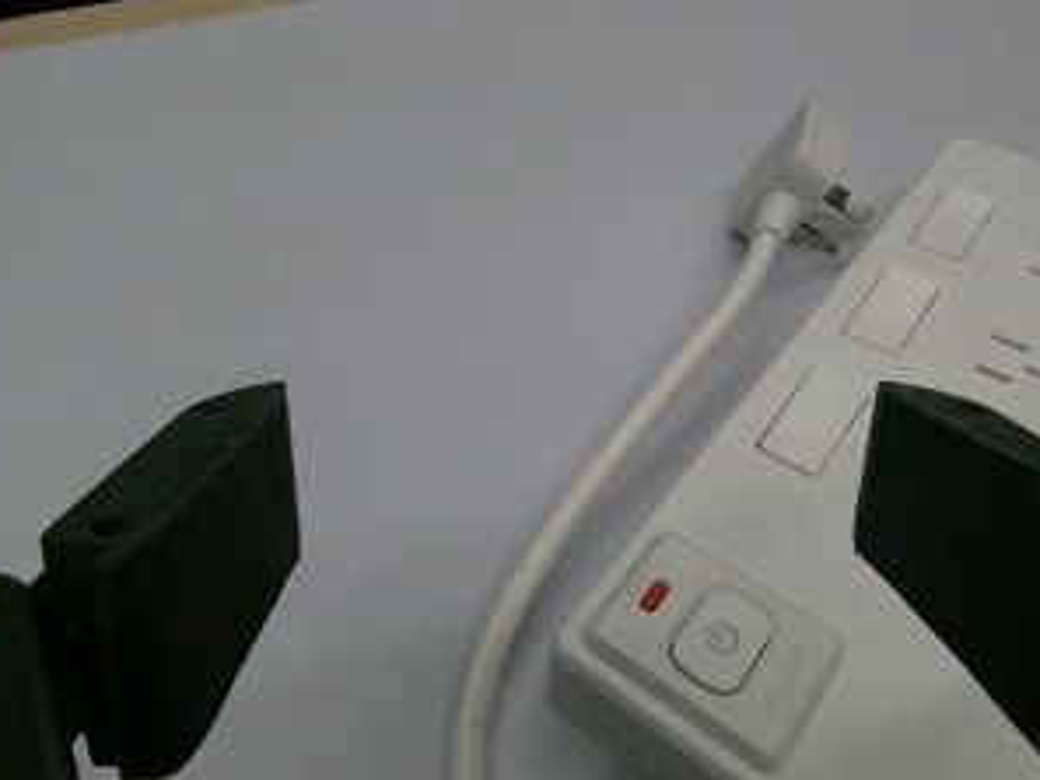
If each object's y is its pixel distance from the top edge of the image, which is nearer zero, the small red light at x=656, y=596 or the plug at x=793, y=169?
the plug
If the small red light at x=656, y=596 and the plug at x=793, y=169 were lined up directly in front of the lens without changing how far each is from it, which would stay fully visible, the small red light at x=656, y=596 or the plug at x=793, y=169?
the small red light
